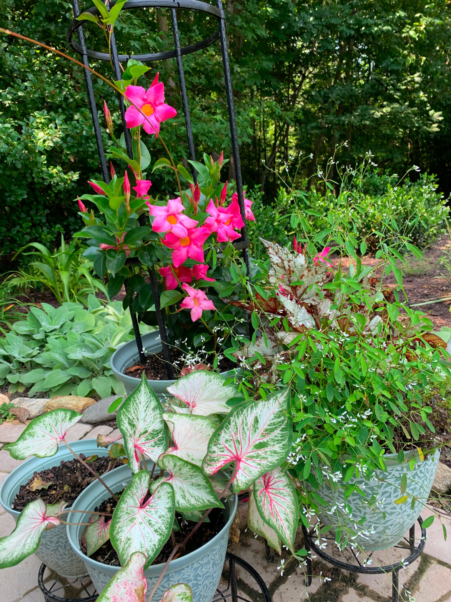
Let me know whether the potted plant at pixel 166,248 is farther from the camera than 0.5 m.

yes

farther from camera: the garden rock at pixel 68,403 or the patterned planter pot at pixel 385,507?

the garden rock

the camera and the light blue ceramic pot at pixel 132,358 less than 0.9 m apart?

no

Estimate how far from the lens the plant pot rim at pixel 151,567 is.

0.97 m

